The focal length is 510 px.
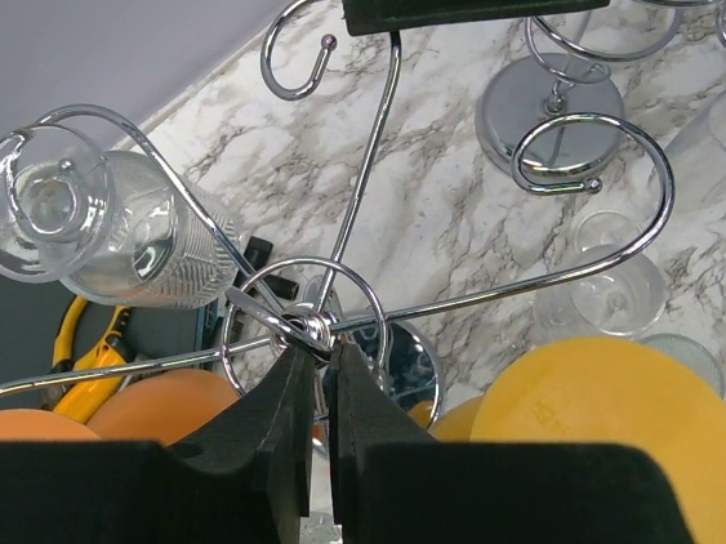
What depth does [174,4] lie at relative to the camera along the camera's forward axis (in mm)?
507

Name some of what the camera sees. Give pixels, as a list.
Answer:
- clear ribbed wine glass [85, 227]

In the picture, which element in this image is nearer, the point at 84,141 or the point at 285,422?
the point at 285,422

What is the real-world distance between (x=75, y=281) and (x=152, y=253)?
30 mm

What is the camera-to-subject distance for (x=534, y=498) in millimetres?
31

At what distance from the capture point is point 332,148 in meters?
0.55

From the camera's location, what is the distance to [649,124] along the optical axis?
0.54 metres

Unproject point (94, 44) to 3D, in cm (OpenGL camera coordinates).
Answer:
(-25.5, 21.6, -47.6)

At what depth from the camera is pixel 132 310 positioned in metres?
0.46

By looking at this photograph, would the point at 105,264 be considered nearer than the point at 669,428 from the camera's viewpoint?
No

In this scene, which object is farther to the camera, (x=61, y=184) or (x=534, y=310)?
(x=534, y=310)

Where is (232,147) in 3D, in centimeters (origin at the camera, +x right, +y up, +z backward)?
(-14.4, 13.7, -55.7)

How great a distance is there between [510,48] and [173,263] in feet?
1.63

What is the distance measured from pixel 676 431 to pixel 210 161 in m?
0.52

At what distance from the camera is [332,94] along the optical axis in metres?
0.57

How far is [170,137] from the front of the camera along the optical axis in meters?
0.57

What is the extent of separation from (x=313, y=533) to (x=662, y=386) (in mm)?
385

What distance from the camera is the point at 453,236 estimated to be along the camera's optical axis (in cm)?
51.3
